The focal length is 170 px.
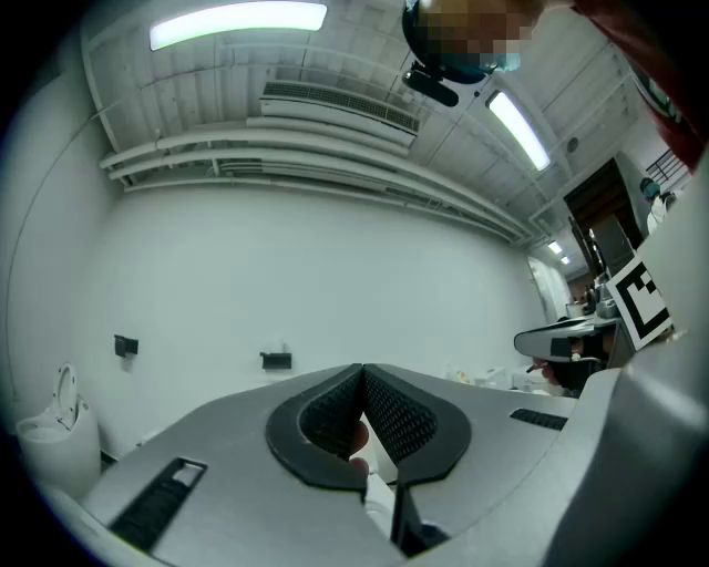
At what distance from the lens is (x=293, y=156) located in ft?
3.666

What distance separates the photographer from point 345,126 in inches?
41.66

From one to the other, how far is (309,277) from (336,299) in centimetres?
24.6

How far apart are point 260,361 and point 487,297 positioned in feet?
7.563

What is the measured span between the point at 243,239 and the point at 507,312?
9.812 ft

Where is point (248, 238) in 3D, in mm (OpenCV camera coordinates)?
(-827, -328, 1119)

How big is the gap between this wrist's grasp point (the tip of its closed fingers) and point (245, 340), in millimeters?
1074

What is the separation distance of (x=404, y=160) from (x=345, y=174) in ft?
1.851

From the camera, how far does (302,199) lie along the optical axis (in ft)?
4.624

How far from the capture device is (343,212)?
149.0 centimetres

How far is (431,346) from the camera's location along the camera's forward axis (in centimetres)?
123.4

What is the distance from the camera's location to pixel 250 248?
1.097m

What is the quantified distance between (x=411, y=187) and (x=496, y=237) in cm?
213.9

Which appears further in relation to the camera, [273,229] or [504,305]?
[504,305]

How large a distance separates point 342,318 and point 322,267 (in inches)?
15.80

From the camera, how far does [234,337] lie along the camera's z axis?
0.860 meters

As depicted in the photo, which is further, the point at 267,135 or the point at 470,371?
the point at 470,371

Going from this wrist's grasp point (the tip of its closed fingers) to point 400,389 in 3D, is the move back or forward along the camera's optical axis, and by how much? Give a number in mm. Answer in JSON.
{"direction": "back", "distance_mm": 36}

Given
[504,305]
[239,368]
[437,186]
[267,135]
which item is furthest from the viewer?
[504,305]

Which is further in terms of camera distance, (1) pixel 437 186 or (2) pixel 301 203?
(1) pixel 437 186

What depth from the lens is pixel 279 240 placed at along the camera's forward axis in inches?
46.86

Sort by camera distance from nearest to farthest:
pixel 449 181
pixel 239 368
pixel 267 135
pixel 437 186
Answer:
pixel 239 368
pixel 267 135
pixel 449 181
pixel 437 186

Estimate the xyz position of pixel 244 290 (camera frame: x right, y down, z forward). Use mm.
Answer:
(-748, 59, 980)

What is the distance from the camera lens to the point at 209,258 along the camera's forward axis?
97.1cm

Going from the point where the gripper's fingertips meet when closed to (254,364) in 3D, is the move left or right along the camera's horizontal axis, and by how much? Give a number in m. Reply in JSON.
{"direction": "left", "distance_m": 0.621}

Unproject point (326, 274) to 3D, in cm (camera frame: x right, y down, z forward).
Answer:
(-22.9, -5.6, 120.4)

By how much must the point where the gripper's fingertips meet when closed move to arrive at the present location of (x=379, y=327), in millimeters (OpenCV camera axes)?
(148, 274, 1060)
